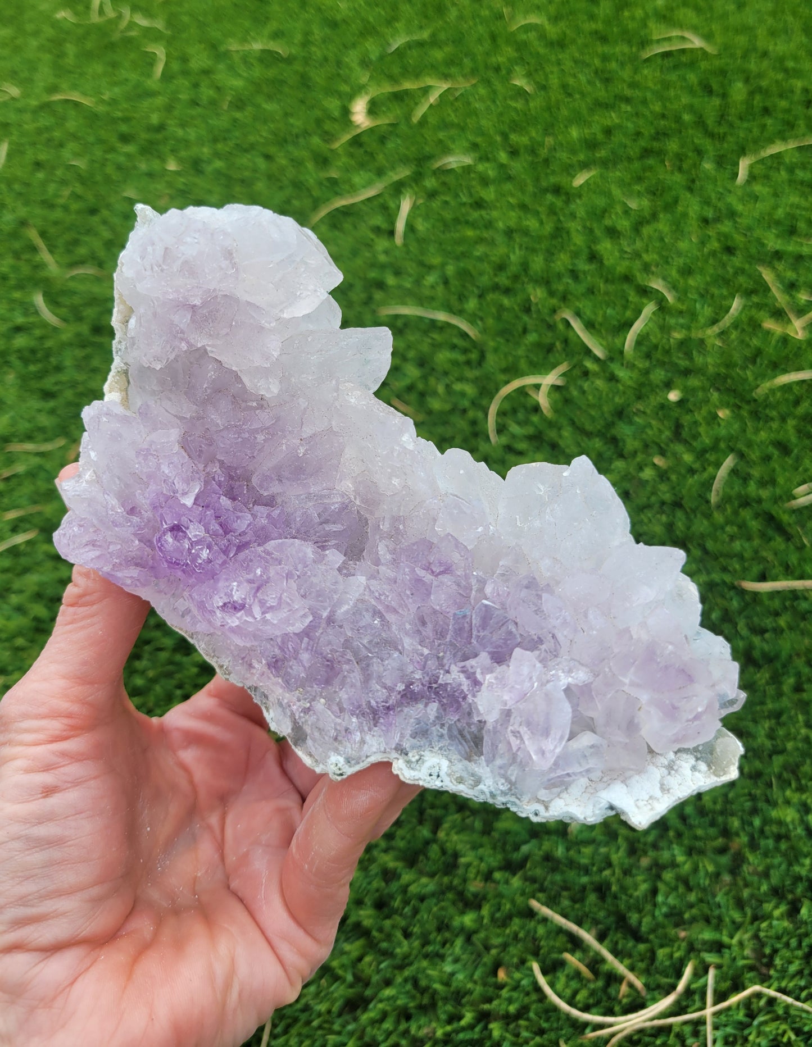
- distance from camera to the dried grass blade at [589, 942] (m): 0.551
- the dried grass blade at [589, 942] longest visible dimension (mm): 60
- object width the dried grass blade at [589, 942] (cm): 0.3
